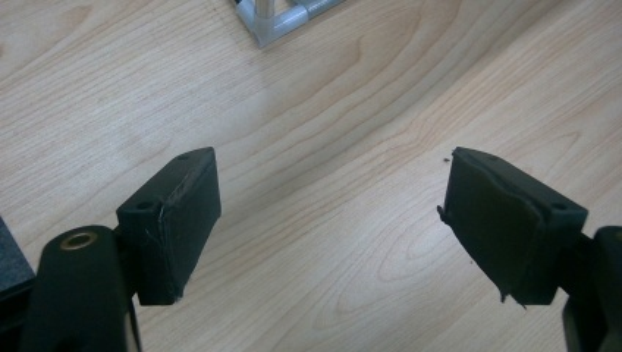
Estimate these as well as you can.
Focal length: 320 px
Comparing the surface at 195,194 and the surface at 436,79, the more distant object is the surface at 436,79.
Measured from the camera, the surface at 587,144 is 217 mm away.
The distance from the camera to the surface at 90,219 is 166 mm.
